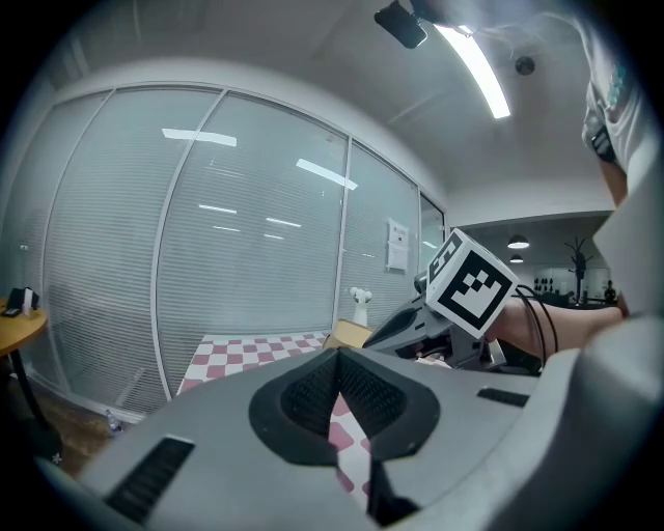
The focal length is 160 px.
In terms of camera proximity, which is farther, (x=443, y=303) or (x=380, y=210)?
(x=380, y=210)

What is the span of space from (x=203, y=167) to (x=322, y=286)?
1.03 meters

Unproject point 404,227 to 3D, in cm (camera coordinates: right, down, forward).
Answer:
(71.9, -41.6, 151.7)

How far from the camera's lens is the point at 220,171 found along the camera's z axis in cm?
69.0

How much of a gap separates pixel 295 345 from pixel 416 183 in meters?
2.10

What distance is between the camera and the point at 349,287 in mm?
1148

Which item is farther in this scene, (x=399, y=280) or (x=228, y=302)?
(x=399, y=280)

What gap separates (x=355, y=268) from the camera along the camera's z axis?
1179 mm

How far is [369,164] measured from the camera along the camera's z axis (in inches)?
50.67

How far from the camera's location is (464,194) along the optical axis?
202.6 cm

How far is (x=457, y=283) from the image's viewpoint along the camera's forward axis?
4.17 inches

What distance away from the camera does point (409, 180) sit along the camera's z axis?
1628 millimetres

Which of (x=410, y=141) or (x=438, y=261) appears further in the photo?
(x=410, y=141)

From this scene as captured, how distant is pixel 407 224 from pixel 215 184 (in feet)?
5.50

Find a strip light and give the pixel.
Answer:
(479,67)

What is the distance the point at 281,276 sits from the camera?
89.2cm

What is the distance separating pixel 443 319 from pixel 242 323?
92.2 centimetres

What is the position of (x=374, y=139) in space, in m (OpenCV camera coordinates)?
(0.408, -1.329, 1.329)
